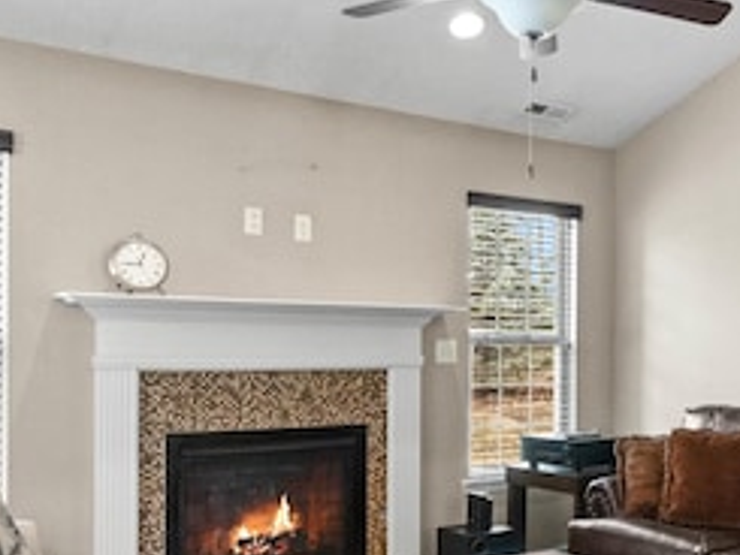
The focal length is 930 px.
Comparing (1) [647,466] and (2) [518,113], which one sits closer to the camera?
(1) [647,466]

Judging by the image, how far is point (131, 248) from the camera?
4.37m

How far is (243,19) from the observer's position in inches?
165

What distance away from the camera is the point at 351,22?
4.28 meters

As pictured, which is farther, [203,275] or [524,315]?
[524,315]

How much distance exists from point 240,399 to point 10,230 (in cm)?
116

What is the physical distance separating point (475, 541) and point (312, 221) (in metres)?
1.79

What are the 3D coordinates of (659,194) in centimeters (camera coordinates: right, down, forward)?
(168, -49, 522)

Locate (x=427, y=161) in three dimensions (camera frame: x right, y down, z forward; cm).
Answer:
(33, -61, 506)

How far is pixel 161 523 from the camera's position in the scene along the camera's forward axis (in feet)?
14.2

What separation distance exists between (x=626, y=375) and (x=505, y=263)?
3.32ft

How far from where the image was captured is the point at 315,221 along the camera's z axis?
188 inches

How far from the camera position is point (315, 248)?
15.6 feet

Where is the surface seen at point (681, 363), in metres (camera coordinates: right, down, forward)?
(1.75, 0.48, 5.00)

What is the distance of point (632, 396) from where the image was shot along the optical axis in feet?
17.5

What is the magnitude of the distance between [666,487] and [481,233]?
6.18 ft

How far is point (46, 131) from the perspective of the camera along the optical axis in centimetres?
430

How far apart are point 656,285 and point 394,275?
1542 mm

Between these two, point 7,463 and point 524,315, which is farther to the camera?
point 524,315

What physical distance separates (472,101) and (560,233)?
3.45 ft

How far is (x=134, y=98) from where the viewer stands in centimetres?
446
